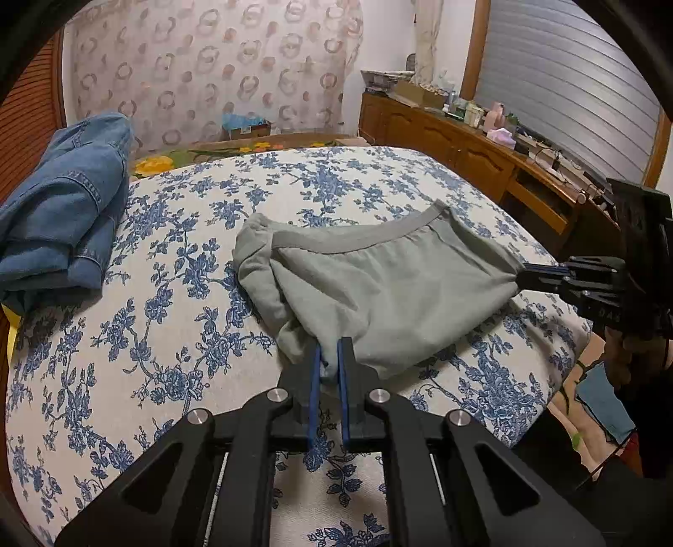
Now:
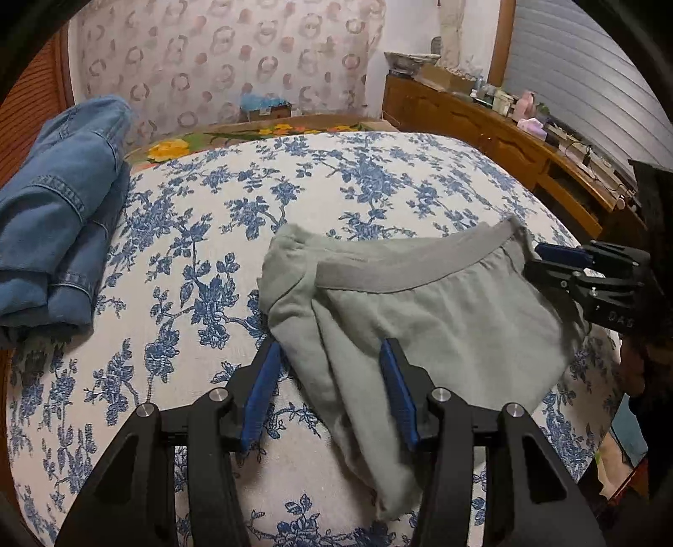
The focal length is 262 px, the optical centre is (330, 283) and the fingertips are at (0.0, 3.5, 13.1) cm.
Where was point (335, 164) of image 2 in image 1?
[299, 174]
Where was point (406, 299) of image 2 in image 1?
[340, 259]
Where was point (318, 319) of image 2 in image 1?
[273, 270]
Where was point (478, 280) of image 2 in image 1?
[401, 247]
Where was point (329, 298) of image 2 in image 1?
[280, 253]
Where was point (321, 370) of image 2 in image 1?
[273, 299]
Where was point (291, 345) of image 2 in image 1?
[253, 287]
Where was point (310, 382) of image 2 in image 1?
[265, 308]
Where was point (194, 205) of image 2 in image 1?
[185, 206]
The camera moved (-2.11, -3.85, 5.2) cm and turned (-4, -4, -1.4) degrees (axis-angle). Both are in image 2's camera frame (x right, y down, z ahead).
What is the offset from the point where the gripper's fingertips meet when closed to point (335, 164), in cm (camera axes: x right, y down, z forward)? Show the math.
In image 1: (299, 174)
Lens distortion: too large to triangulate
Estimated depth ~ 26.4 cm
Right of the camera ~ 0.6 cm
Down from the camera ~ -13.0 cm
Offset = (right, down, depth) - fingertips = (0.6, -13.0, 26.4) - (0.0, 3.5, 13.1) = (0.6, -16.5, 13.3) cm
Between the fingers? no
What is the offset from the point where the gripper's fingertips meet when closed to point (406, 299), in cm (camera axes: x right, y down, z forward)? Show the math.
In image 1: (340, 259)
Lens distortion: small
With the camera's turn undone = (340, 259) rotated by (4, 4, 1.4) degrees = (359, 241)
Parallax in y = 241 - 299 = -58 px
Pixels from centre = 241 - 283 = -42 px
Depth = (focal length * move down - pixels from centre * move ahead) / parallax = (262 * (-3.85) - (-42) * 5.2) / (-58) = (-1008.7 - (-218.4)) / (-58) = -790.3 / (-58) = 13.6 cm
Right of the camera = (x - centre x) * depth / focal length = (406 - 330) * 13.6 / 262 = 3.9 cm
Down from the camera = (y - centre y) * depth / focal length = (299 - 283) * 13.6 / 262 = 0.8 cm
Offset = (right, down, depth) - fingertips = (3.9, 0.8, 13.6) - (0.0, 3.5, 13.1) = (3.9, -2.7, 0.5) cm
Between the fingers? no
